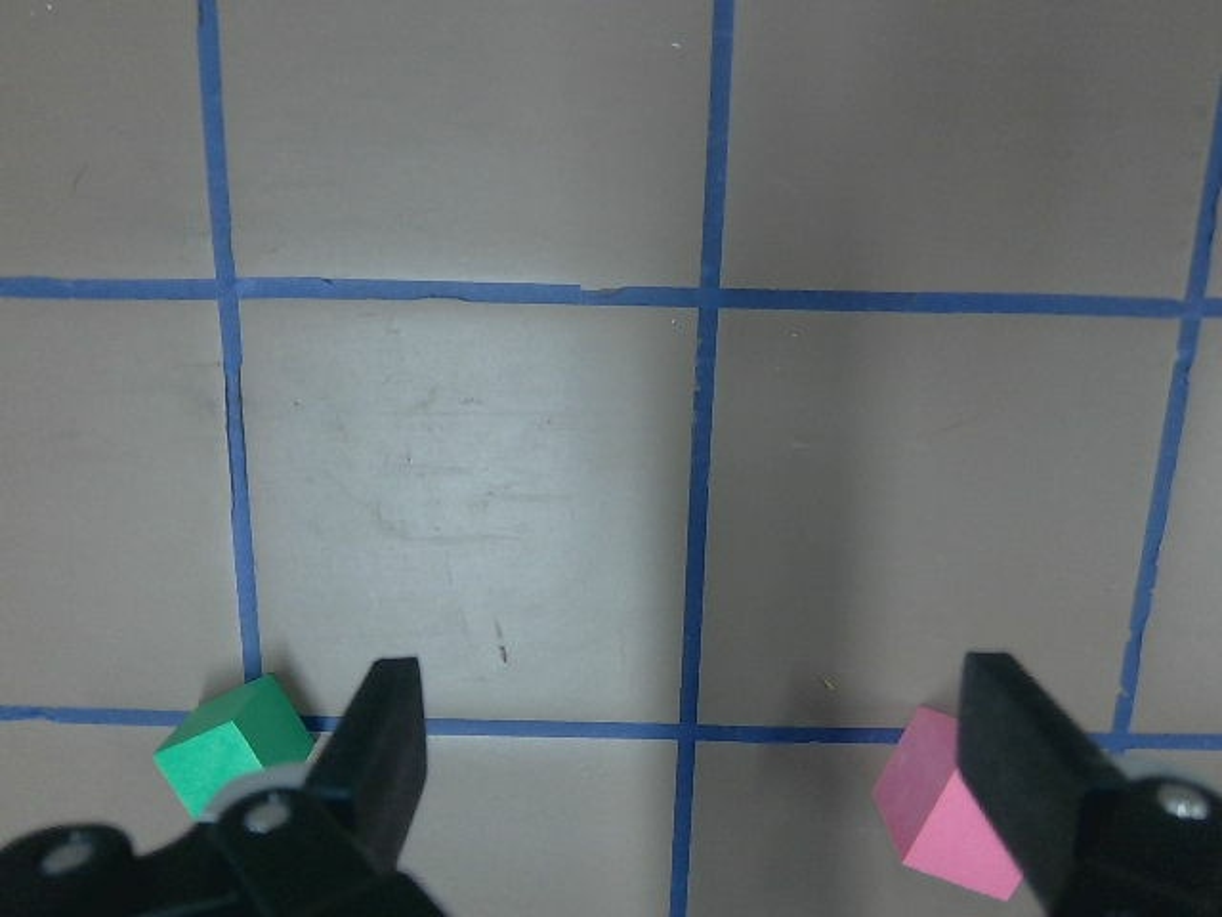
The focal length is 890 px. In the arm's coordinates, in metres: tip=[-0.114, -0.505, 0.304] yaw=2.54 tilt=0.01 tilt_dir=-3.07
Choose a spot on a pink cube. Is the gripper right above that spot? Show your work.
Pink cube: pixel (934, 812)
Where the gripper would land: (656, 415)
Offset right in the picture ≈ 0.134 m
Offset up in the picture ≈ -0.191 m
Picture right, in the arm's axes = (cos(yaw), sin(yaw)) = (cos(2.54), sin(2.54)) = (-0.824, 0.566)
Picture up, in the arm's axes = (-sin(yaw), cos(yaw)) = (-0.566, -0.824)
Move = offset right * picture right + offset up * picture up = 0.134 * (-0.824, 0.566) + (-0.191) * (-0.566, -0.824) = (-0.002, 0.233) m
Goal = tip + move = (-0.114, -0.505) + (-0.002, 0.233) = (-0.116, -0.272) m
Length of the move = sqrt((-0.002)^2 + 0.233^2) = 0.233 m
Lined up (within 0.02 m)? 0.233 >= 0.02, so no
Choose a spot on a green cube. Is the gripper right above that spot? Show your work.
Green cube: pixel (233, 744)
Where the gripper would land: (656, 415)
Offset right in the picture ≈ -0.214 m
Offset up in the picture ≈ -0.158 m
Picture right, in the arm's axes = (cos(yaw), sin(yaw)) = (cos(2.54), sin(2.54)) = (-0.824, 0.566)
Picture up, in the arm's axes = (-sin(yaw), cos(yaw)) = (-0.566, -0.824)
Move = offset right * picture right + offset up * picture up = -0.214 * (-0.824, 0.566) + (-0.158) * (-0.566, -0.824) = (0.266, 0.009) m
Goal = tip + move = (-0.114, -0.505) + (0.266, 0.009) = (0.152, -0.496) m
Length of the move = sqrt(0.266^2 + 0.009^2) = 0.266 m
Lined up (within 0.02 m)? 0.266 >= 0.02, so no
